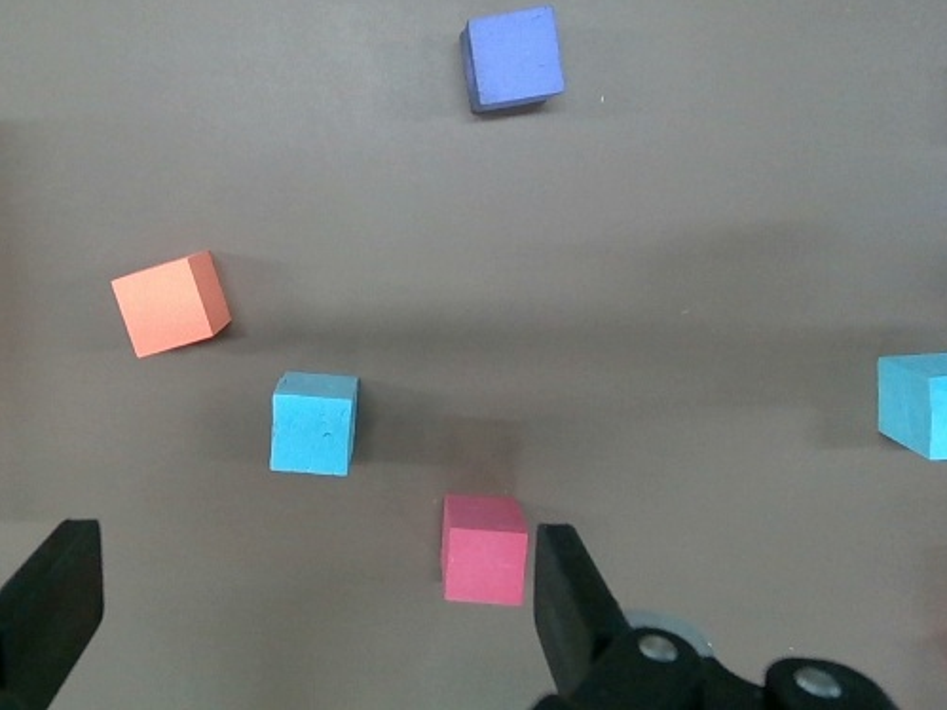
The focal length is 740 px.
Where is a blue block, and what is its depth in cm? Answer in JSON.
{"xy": [314, 405], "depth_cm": 53.6}
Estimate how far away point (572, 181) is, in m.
0.57
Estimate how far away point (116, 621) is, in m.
0.63
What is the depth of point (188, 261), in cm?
52.9
